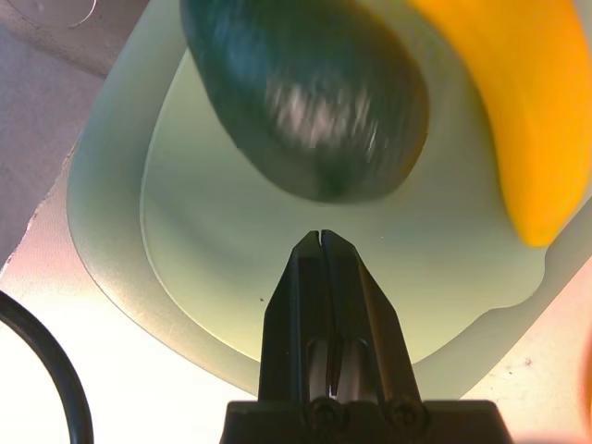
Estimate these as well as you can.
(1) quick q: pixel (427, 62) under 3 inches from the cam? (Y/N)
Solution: N
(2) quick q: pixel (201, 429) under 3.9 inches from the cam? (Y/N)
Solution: N
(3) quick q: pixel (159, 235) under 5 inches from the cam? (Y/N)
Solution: N
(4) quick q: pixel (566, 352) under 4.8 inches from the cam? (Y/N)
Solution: N
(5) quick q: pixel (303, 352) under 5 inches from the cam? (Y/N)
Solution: Y
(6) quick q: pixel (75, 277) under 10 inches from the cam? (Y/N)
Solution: Y
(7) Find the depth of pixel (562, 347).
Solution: Maybe 7.0 inches.
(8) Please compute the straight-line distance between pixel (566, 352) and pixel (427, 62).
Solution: About 6.2 inches apart.
